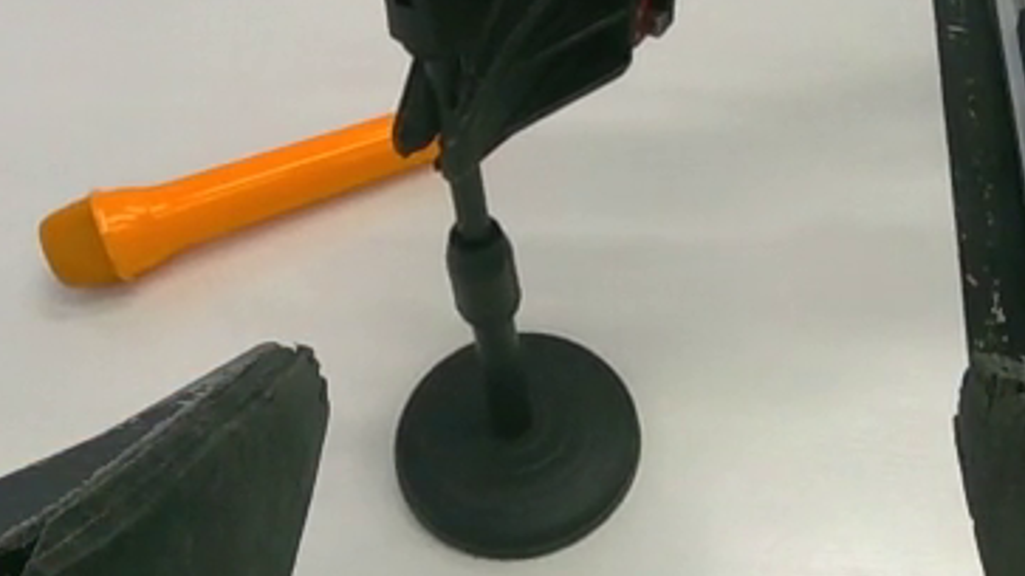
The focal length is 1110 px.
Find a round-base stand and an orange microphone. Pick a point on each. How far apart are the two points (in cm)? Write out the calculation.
Round-base stand: at (498, 498), depth ~ 47.0 cm
Orange microphone: at (108, 238), depth ~ 54.9 cm
Offset in the image plane ~ 23.3 cm
Depth offset = 54.9 - 47.0 = 7.9 cm
Total distance = sqrt(offset in the image plane**2 + depth offset**2) = sqrt(23.3**2 + 7.9**2) = 24.6 cm
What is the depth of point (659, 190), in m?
0.608
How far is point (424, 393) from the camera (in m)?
0.506
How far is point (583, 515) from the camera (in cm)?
47.1
